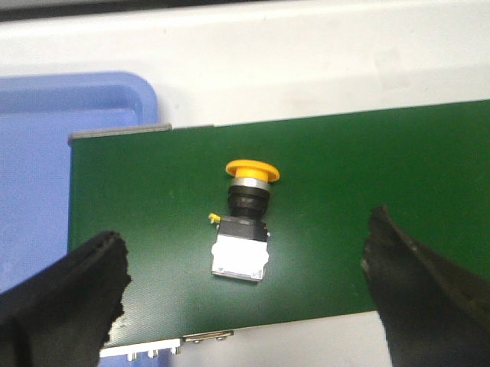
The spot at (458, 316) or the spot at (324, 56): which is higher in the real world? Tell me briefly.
The spot at (458, 316) is higher.
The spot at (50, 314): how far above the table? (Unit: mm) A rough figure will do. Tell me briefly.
Its height is 254 millimeters.
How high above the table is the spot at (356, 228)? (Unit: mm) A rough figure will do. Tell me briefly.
It's 68 millimeters up.
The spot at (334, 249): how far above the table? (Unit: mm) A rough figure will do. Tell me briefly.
It's 68 millimeters up.
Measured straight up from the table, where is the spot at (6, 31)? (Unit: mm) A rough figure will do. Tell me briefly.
Its height is 0 millimeters.
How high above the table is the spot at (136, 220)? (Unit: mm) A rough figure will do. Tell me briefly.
It's 66 millimeters up.
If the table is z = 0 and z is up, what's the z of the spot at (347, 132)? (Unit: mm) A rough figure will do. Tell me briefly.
Its height is 68 millimeters.
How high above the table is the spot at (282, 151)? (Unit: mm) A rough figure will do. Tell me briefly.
It's 68 millimeters up.
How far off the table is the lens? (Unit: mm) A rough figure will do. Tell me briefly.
The camera is at 335 millimeters.
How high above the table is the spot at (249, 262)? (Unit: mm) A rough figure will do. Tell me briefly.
It's 78 millimeters up.
